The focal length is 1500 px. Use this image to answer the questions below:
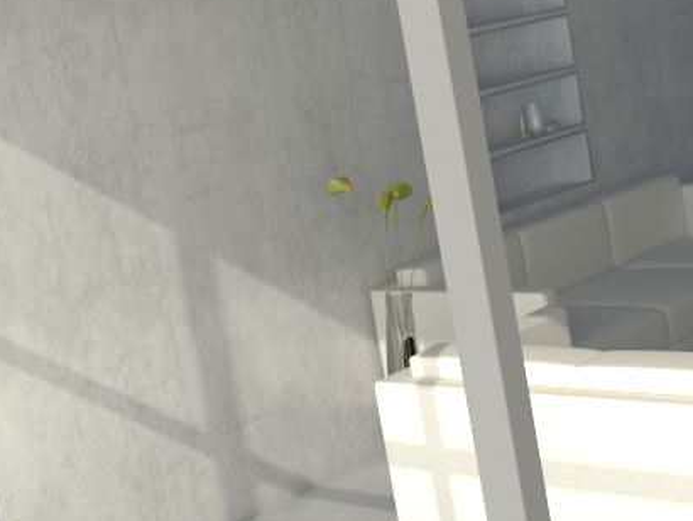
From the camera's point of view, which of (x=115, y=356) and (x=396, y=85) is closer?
(x=115, y=356)

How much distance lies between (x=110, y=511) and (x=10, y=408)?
494 millimetres

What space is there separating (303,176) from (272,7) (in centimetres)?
60

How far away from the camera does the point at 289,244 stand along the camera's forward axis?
17.1 feet

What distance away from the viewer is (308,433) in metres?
5.28

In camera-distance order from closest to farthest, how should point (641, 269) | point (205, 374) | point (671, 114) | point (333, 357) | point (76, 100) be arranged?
point (76, 100) → point (205, 374) → point (333, 357) → point (641, 269) → point (671, 114)

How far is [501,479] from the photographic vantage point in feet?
4.70

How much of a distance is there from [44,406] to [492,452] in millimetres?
3278

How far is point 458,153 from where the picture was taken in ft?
4.49

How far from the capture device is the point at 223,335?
5017mm

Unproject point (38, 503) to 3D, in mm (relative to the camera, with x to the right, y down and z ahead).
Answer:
(-910, 712, 4519)

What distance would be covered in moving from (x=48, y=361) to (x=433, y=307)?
1.39 meters

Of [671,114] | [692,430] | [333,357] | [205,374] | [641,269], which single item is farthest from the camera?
[671,114]

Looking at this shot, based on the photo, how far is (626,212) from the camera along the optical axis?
20.4 ft

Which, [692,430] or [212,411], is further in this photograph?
[212,411]

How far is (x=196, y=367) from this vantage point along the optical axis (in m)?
4.94

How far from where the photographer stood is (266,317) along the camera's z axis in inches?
203

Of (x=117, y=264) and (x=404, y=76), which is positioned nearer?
(x=117, y=264)

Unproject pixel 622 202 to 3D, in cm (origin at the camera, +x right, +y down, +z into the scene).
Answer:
(115, -24, 620)

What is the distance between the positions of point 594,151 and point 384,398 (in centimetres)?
266

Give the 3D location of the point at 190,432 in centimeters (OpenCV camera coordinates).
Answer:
(-50, 55, 492)

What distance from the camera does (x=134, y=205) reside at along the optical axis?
15.6ft

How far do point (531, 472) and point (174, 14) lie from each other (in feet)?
12.0
